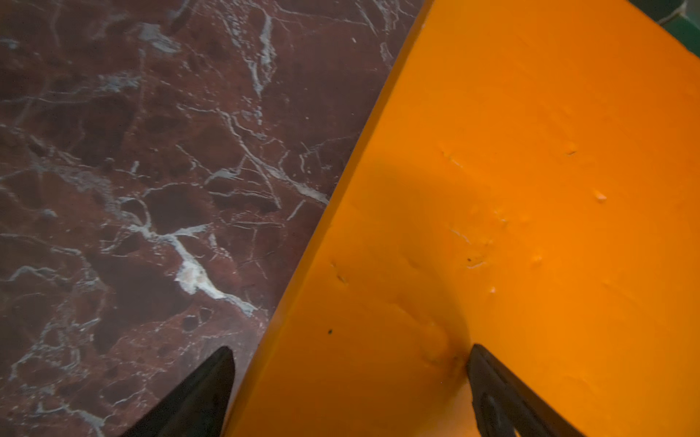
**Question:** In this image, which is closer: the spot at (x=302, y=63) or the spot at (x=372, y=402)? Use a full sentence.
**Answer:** Of the two, the spot at (x=302, y=63) and the spot at (x=372, y=402), the one nearest the camera is the spot at (x=372, y=402).

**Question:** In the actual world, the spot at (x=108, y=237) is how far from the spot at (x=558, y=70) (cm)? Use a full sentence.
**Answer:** The estimated distance from the spot at (x=558, y=70) to the spot at (x=108, y=237) is 30.2cm.

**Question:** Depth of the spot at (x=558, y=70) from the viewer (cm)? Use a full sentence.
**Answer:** In this image, the depth of the spot at (x=558, y=70) is roughly 11.3cm.

